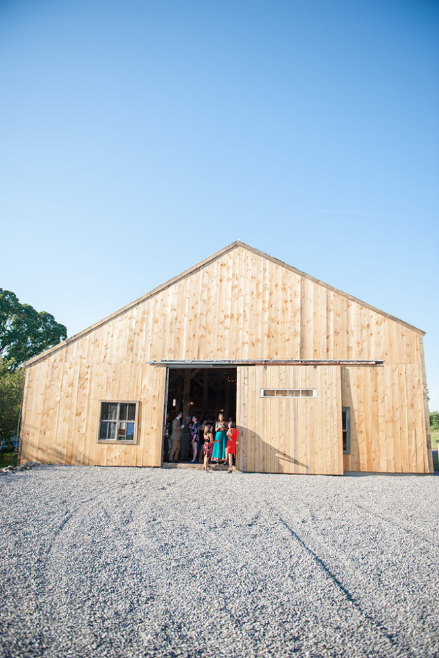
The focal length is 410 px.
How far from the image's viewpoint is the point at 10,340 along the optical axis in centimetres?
3438

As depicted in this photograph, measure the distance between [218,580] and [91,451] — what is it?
9.76 metres

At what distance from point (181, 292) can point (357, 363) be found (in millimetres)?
6020

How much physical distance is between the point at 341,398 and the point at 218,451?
4.19 m

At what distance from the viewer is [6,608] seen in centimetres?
332

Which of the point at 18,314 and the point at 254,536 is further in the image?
the point at 18,314

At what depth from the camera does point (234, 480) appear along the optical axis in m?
10.4

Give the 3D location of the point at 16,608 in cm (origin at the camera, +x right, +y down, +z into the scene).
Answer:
(-165, 227, 333)

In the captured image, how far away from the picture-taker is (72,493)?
7934mm

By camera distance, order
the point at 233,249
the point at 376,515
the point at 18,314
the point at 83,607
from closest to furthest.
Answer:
the point at 83,607, the point at 376,515, the point at 233,249, the point at 18,314

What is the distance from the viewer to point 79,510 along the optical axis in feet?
21.6

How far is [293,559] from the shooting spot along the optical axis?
461 centimetres

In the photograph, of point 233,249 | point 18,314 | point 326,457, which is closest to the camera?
point 326,457

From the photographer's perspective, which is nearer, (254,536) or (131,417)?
(254,536)

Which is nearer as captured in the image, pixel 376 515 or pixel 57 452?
pixel 376 515

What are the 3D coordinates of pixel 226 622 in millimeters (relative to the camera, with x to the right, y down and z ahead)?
(52, 2309, 3219)

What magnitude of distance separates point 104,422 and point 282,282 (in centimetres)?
723

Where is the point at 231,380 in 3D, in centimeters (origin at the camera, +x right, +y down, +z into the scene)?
(68, 300, 2367)

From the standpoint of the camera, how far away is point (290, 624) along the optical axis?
3.21 m

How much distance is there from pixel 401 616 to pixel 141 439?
33.6 ft

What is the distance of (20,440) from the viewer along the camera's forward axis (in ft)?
43.2

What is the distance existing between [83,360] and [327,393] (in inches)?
309

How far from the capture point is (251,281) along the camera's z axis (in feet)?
44.4
